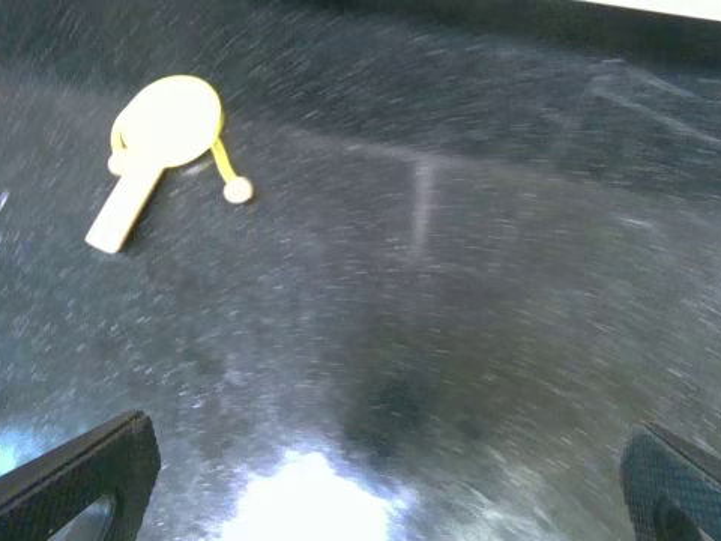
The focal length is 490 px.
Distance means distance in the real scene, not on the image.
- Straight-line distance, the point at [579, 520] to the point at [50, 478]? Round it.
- Somewhere around 22 cm.
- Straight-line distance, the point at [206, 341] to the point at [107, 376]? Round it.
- Somewhere around 5 cm.
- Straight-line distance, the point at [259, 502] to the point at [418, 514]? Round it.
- Somewhere around 7 cm.
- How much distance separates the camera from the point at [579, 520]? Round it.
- The point at [579, 520] sits about 21 cm away.
